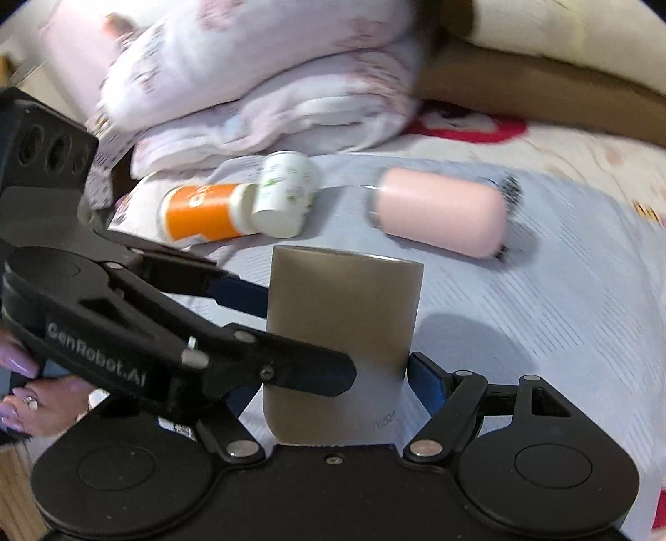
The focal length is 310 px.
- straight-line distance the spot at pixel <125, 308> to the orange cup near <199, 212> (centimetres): 28.3
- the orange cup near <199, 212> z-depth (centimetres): 33.3
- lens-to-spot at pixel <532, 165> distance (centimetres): 29.9
